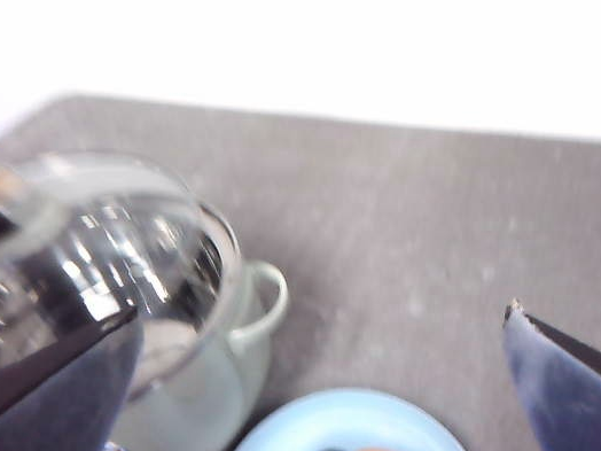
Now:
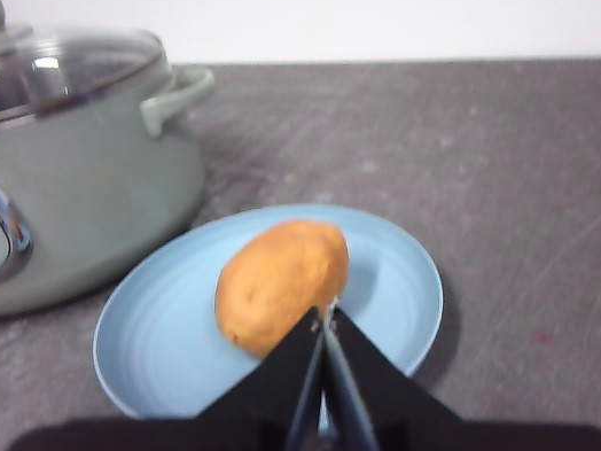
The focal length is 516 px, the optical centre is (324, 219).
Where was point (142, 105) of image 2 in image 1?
[230, 336]
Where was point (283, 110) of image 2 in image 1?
[325, 201]
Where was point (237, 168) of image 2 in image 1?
[290, 293]
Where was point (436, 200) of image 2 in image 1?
[482, 368]
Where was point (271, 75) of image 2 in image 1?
[307, 135]
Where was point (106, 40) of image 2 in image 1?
[174, 217]
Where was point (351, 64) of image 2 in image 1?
[387, 126]
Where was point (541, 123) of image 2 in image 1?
[580, 256]
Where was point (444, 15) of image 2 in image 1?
[485, 89]
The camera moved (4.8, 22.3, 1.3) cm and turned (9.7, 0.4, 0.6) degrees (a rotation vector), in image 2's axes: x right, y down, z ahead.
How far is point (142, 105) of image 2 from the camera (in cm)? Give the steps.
Same point in image 1: (230, 336)
Lens distortion: small
Corrected for the turn = (230, 336) rotated by (-9.7, -0.4, -0.6) degrees = (223, 434)
Shift in y = 434 − 105 = 329 px
Pixels from centre = 434 − 219 = 215 px
Depth = (focal length × move down − pixels from centre × move ahead) / shift = (516 × 22.3 − 215 × 1.3) / 329 = (11506.8 − 279.5) / 329 = 11227.3 / 329 = 34.1 cm
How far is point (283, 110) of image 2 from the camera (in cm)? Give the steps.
Same point in image 1: (325, 201)
Lens distortion: small
Corrected for the turn = (325, 201) rotated by (-9.7, -0.4, -0.6) degrees = (322, 289)
Shift in y = 289 − 110 = 179 px
Pixels from centre = 289 − 219 = 70 px
Depth = (focal length × move down − pixels from centre × move ahead) / shift = (516 × 22.3 − 70 × 1.3) / 179 = (11506.8 − 91) / 179 = 11415.8 / 179 = 63.8 cm
